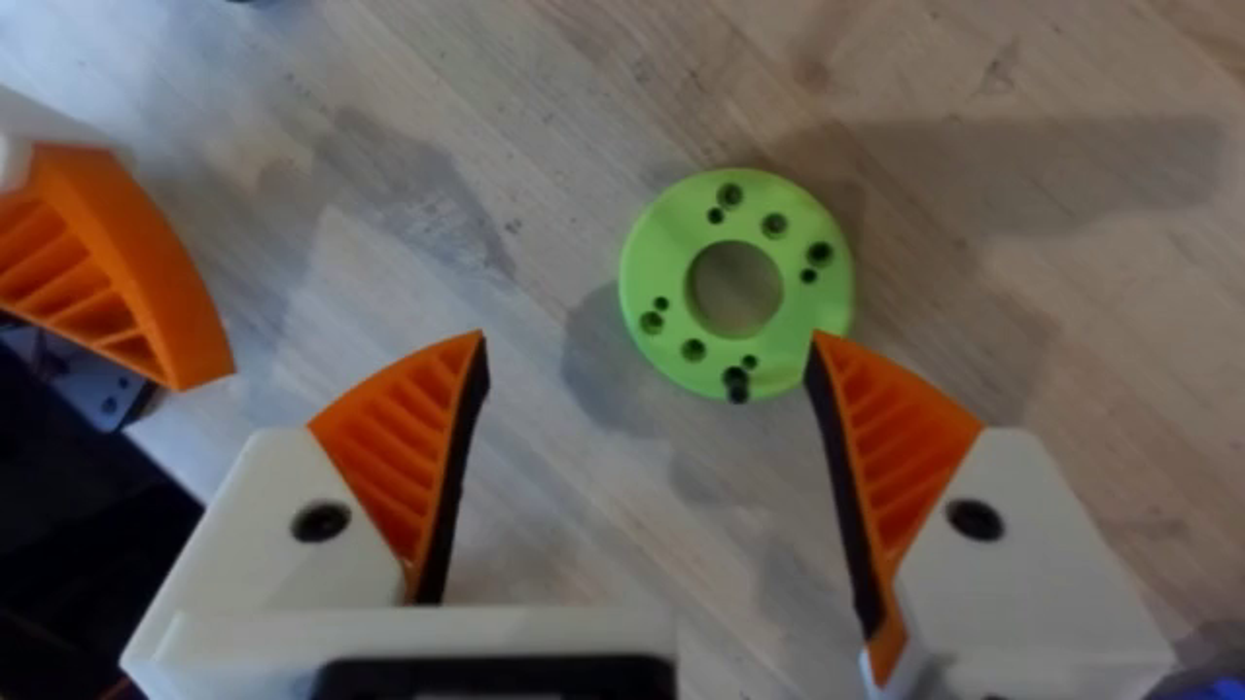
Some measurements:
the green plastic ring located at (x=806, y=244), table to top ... 2.0 centimetres.
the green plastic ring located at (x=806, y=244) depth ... 25.7 centimetres.
